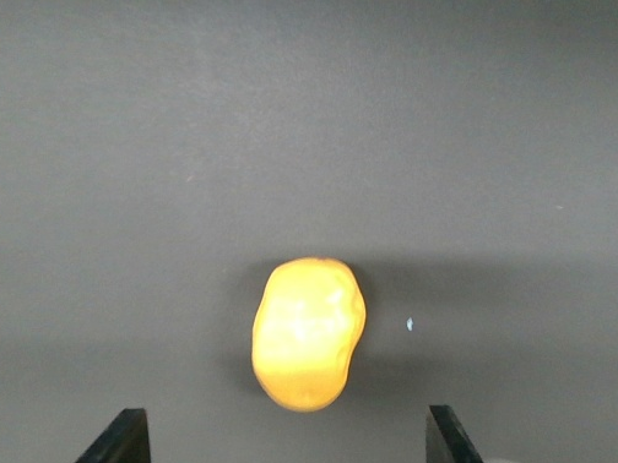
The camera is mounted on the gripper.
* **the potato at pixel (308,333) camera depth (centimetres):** 26.0
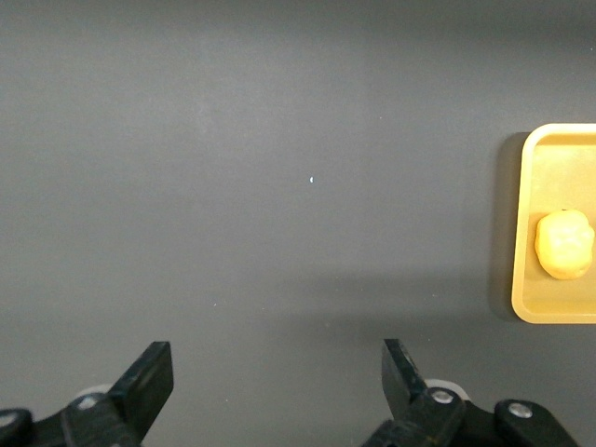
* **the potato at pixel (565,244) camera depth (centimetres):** 44.7
